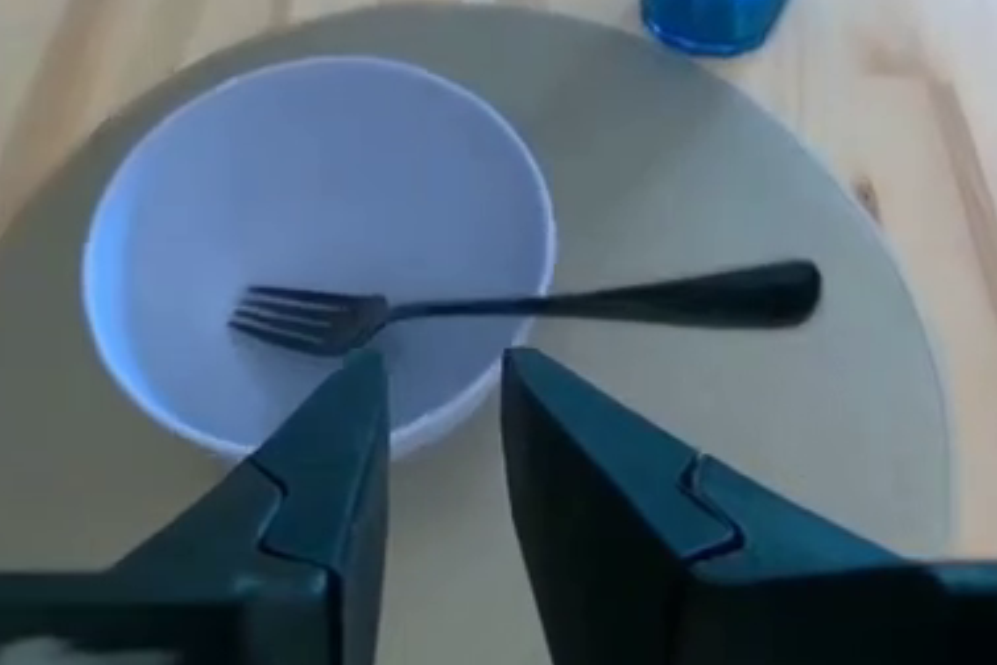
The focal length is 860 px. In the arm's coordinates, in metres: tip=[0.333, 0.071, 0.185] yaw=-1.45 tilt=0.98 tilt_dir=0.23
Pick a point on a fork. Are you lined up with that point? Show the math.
Fork: pixel (758, 296)
Where the gripper would land if lowered vertically: (509, 656)
Error right in the image ≈ 0.064 m
Error up in the image ≈ 0.057 m
Image right, in the arm's axes = (cos(yaw), sin(yaw)) = (cos(-1.45), sin(-1.45)) = (0.121, -0.993)
Image up, in the arm's axes = (-sin(yaw), cos(yaw)) = (0.993, 0.121)
Move = error right × image right + error up × image up = 0.064 × (0.121, -0.993) + 0.057 × (0.993, 0.121) = (0.064, -0.057) m
Target = tip + move = (0.333, 0.071) + (0.064, -0.057) = (0.397, 0.014) m
Length of the move = √(0.064² + (-0.057)²) = 0.086 m
Lined up (within 0.02 m)? 0.086 ≥ 0.02, so no
